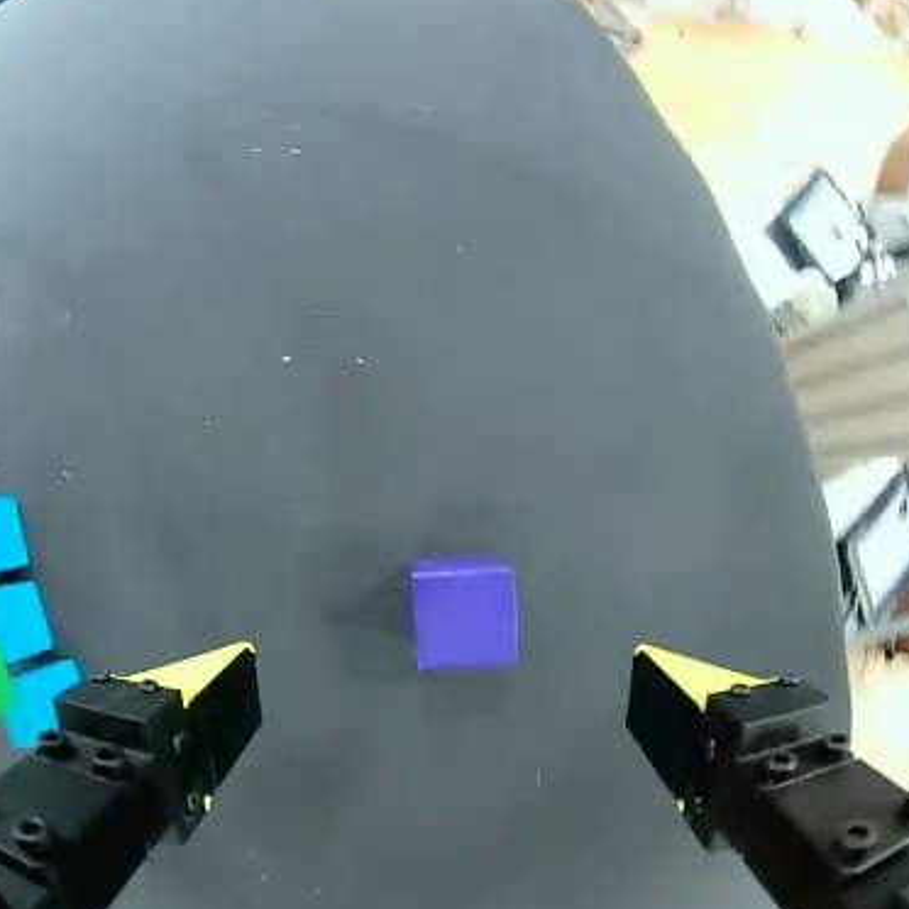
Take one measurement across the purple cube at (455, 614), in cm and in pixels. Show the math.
Physical size ≈ 3.1 cm
Opposite edges: (411, 614), (519, 614)
Size in pixels = 519 − 411 = 108 px
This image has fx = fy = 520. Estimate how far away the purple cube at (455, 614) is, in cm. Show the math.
Depth = focal length × physical size ÷ size in pixels = 520 × 3.1 ÷ 108 = 14.9 cm
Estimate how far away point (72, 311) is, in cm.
17.3
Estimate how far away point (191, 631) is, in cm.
16.8
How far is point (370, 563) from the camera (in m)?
0.173
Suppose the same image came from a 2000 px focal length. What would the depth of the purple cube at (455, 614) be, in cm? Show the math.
Depth = focal length × physical size ÷ size in pixels = 2000 × 3.1 ÷ 108 = 57.4 cm
